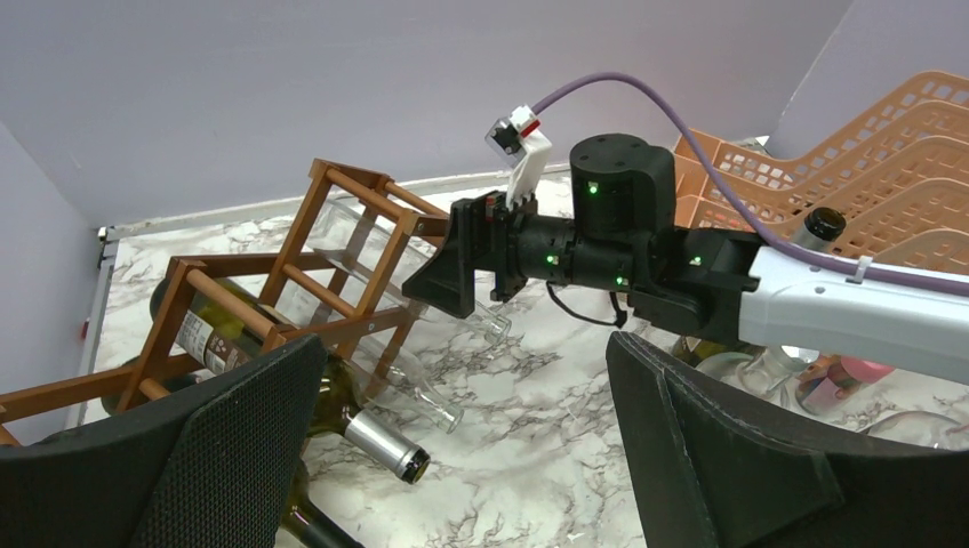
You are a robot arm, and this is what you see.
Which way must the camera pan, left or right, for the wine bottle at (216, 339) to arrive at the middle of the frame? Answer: left
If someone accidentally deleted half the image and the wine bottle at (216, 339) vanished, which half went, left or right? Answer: left
